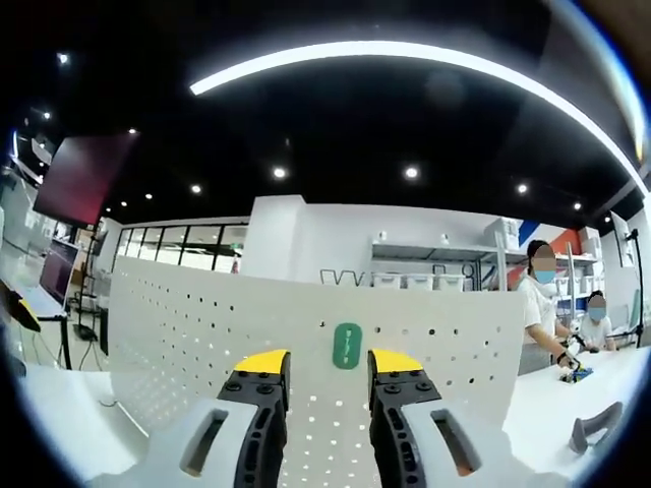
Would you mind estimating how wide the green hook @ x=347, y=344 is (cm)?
2.6 cm
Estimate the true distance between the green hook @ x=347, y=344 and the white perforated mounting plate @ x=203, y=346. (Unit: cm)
17.2 cm
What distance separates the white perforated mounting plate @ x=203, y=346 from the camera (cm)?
21.0 cm
